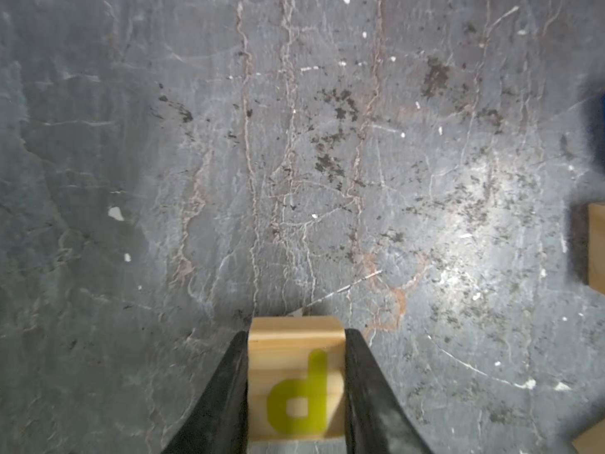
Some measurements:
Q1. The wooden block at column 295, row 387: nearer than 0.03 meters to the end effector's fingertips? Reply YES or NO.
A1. YES

